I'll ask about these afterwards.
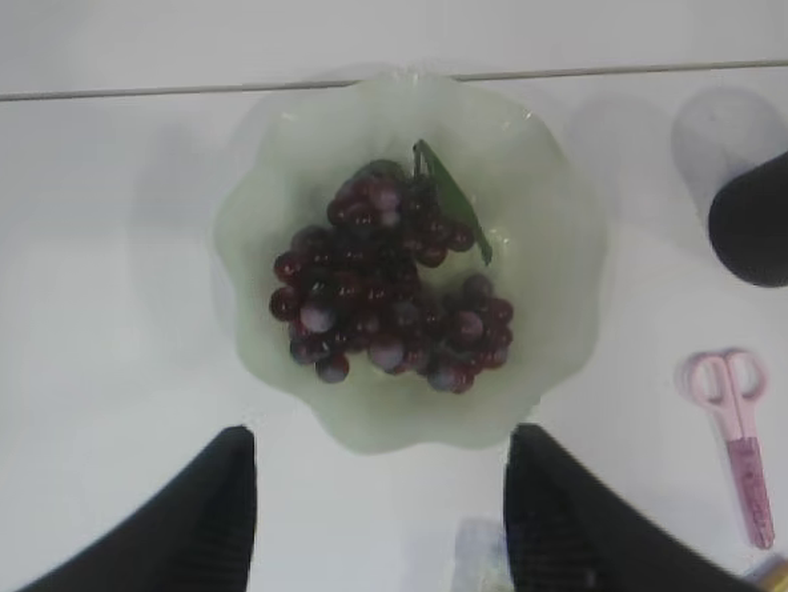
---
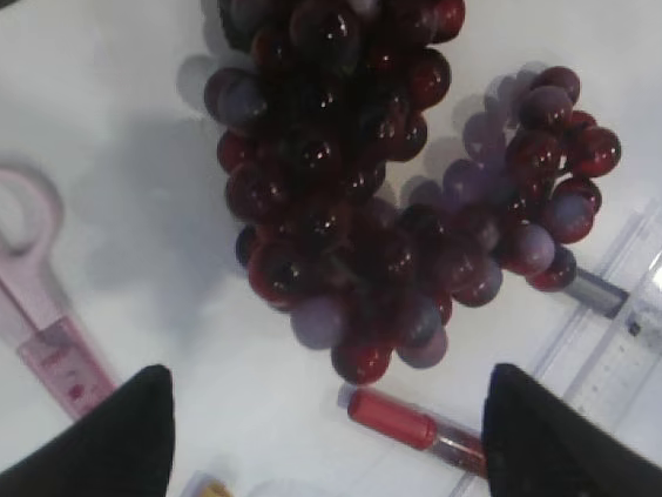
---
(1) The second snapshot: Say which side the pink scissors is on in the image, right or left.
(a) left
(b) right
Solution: a
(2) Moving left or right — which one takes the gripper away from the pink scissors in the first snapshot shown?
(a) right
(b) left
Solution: b
